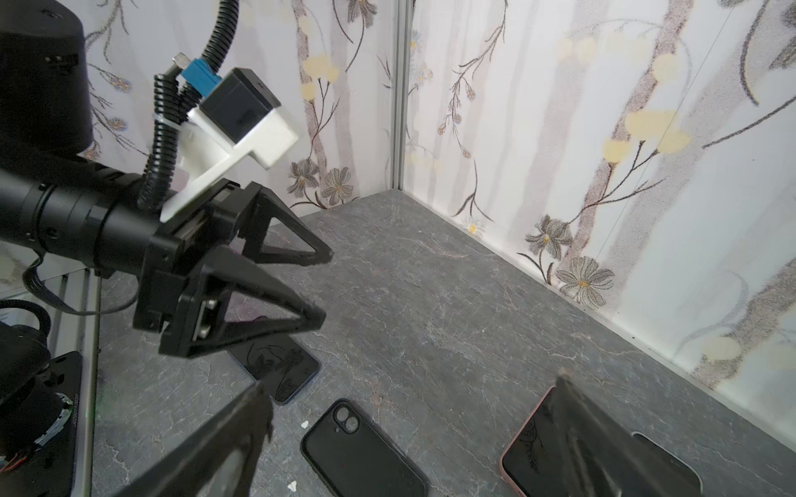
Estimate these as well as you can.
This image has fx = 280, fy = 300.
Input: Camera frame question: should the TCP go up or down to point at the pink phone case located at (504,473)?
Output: down
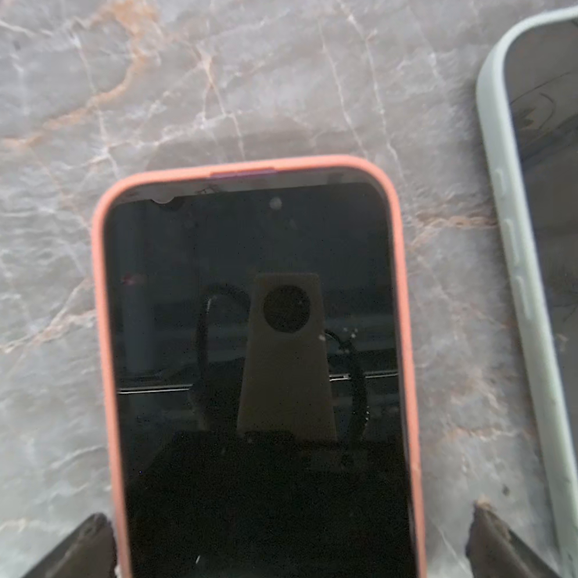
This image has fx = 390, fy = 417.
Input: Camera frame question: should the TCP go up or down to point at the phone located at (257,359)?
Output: up
